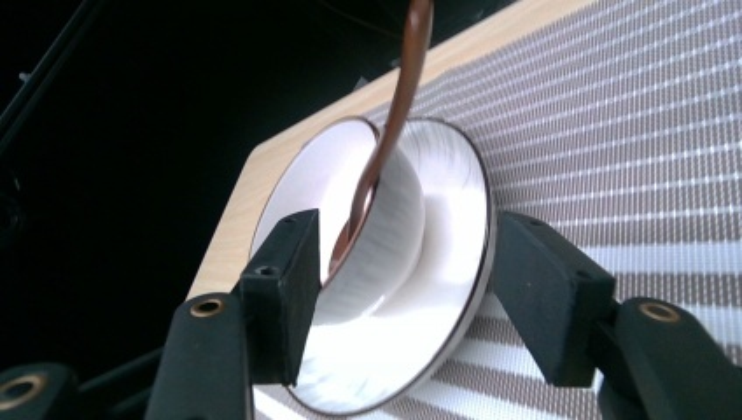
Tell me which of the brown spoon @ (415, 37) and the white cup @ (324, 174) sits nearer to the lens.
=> the brown spoon
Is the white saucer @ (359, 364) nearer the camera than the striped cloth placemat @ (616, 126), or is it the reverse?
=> the striped cloth placemat
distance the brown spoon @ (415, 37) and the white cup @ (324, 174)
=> 6.0 in
